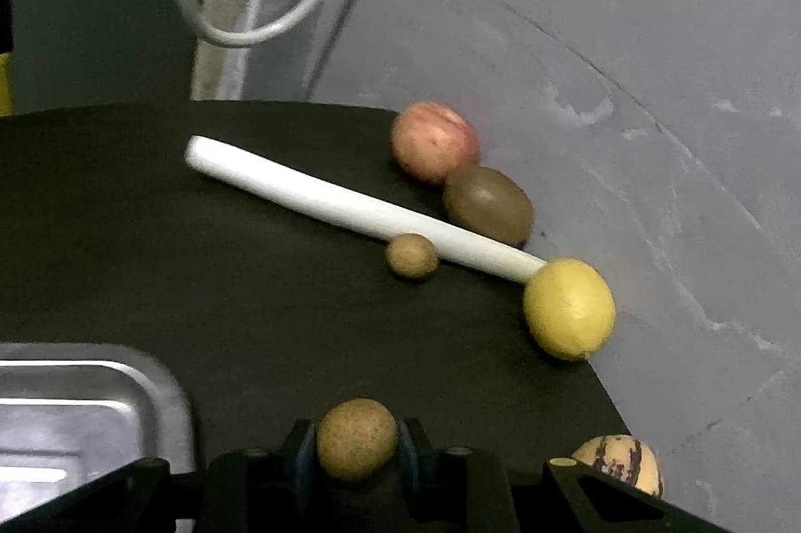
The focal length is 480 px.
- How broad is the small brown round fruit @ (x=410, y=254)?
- Around 3.0 centimeters
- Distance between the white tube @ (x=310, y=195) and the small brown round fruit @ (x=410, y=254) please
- Around 6.9 centimeters
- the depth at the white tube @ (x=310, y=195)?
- Around 27.6 centimeters
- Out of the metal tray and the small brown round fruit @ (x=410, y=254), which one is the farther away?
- The small brown round fruit
